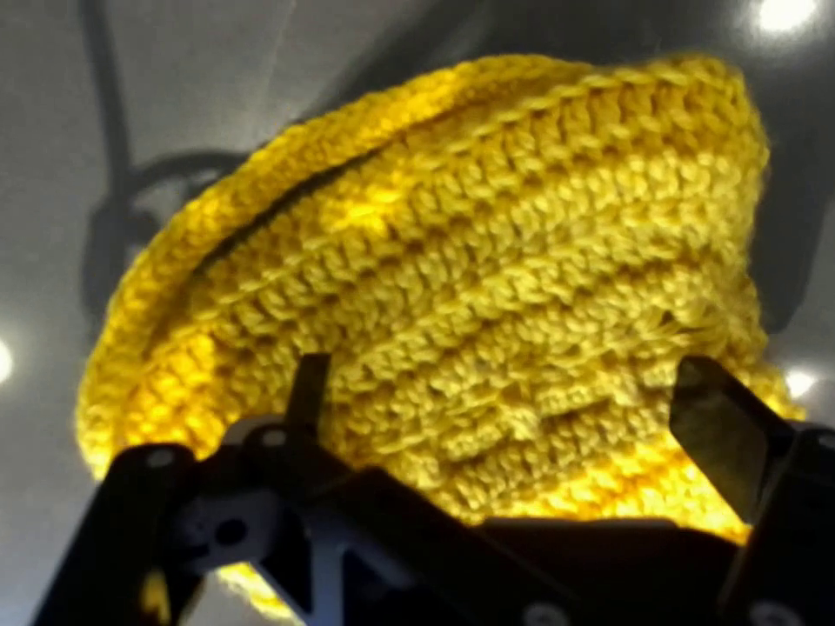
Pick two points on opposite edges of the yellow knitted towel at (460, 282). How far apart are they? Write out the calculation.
True size ≈ 15.5 cm
Opposite edges: (135, 264), (756, 299)
Size in the image = √((756 − 135)² + (299 − 264)²) = 622 px
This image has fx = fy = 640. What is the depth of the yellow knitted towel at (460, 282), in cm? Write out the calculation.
Depth = focal length × true size / size in the image = 640 × 15.5 / 622 = 15.9 cm
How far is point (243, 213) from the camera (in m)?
0.152
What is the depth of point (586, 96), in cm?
14.0
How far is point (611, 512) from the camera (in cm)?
16.3
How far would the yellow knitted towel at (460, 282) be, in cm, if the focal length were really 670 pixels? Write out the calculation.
Depth = focal length × true size / size in the image = 670 × 15.5 / 622 = 16.7 cm
